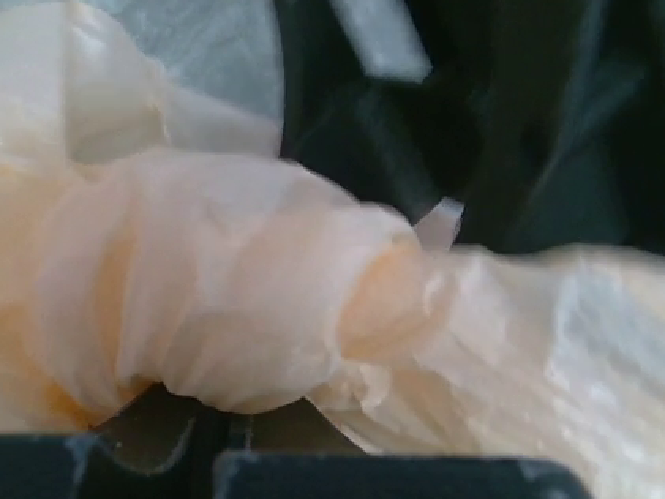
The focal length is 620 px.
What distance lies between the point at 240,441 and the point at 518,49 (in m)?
0.077

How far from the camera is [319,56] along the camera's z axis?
18.0 cm

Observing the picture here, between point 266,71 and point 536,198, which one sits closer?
point 536,198

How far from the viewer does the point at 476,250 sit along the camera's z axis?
0.120 meters

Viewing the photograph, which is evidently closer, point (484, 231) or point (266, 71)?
point (484, 231)

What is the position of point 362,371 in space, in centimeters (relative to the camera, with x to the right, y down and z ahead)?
(0.5, 2.0, 10.1)

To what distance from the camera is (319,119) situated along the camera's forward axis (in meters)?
0.185

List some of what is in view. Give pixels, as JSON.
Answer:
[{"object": "knot", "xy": [234, 288]}]

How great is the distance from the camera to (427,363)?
105mm

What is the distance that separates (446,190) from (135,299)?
122mm

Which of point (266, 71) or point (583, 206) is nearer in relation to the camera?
point (583, 206)

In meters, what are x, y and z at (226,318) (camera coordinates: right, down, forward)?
(-0.017, 0.011, 0.099)

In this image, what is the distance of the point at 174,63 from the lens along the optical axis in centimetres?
26.4

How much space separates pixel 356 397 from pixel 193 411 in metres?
0.027

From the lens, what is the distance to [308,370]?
0.097 metres

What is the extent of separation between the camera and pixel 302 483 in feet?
0.106

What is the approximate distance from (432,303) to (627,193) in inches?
2.01

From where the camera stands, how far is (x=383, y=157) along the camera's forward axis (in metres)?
0.196
